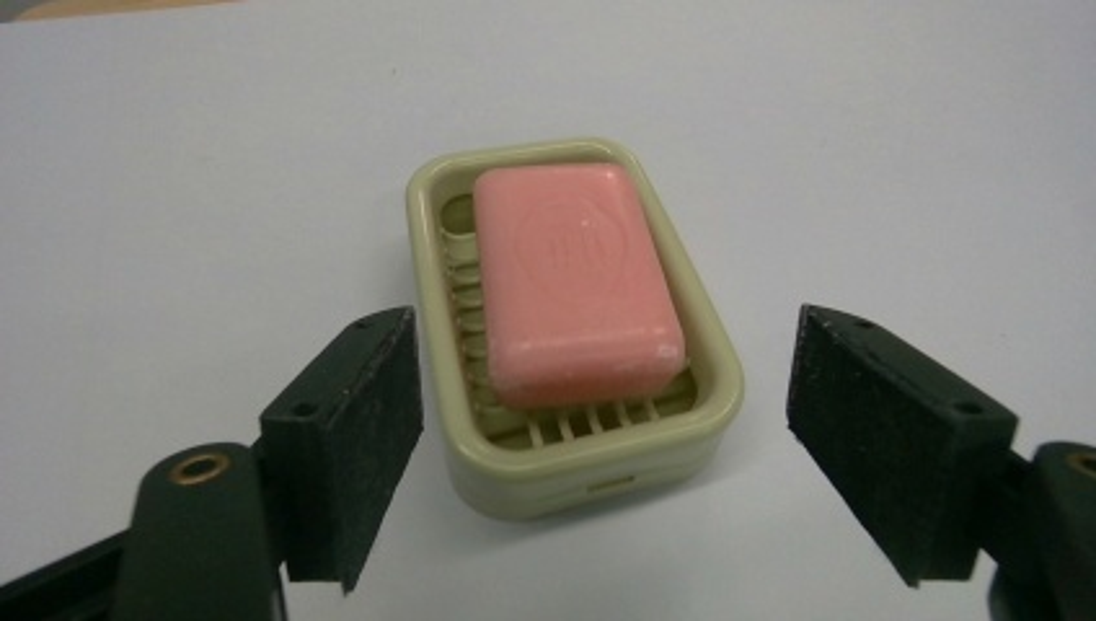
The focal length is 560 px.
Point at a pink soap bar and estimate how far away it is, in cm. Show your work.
Position in the image: (580, 316)
Edge pixels: (484, 291), (662, 275)
Apparent size = √((662 - 484)² + (291 - 275)²) = 179 px
Real size ≈ 5.1 cm
Distance = focal length × real size / apparent size = 560 × 5.1 / 179 = 16.0 cm
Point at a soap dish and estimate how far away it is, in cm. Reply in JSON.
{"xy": [541, 459], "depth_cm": 14.1}
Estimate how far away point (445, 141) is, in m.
0.26
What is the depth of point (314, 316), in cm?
19.9
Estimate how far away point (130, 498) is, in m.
0.16
